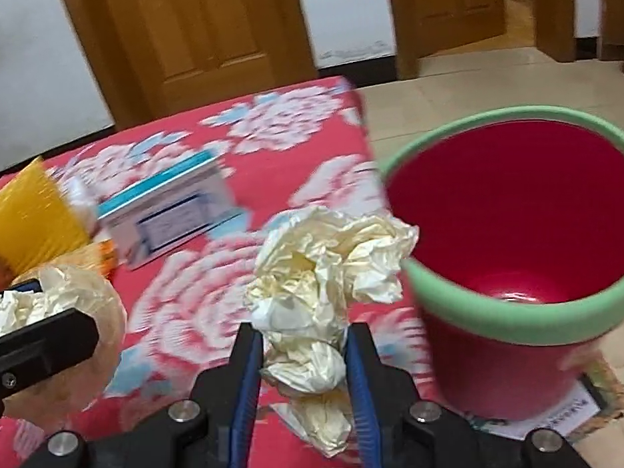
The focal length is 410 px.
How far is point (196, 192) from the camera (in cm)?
26.5
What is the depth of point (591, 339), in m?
0.20
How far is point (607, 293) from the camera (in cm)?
18.7
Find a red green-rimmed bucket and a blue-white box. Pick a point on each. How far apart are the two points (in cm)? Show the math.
Red green-rimmed bucket: at (538, 209), depth ≈ 38.7 cm
Blue-white box: at (183, 200), depth ≈ 26.3 cm
Gap in the image plane ≈ 33.3 cm
Depth gap = 38.7 - 26.3 = 12.4 cm
Distance = √(gap in the image plane² + depth gap²) = √(33.3² + 12.4²) = 35.5 cm
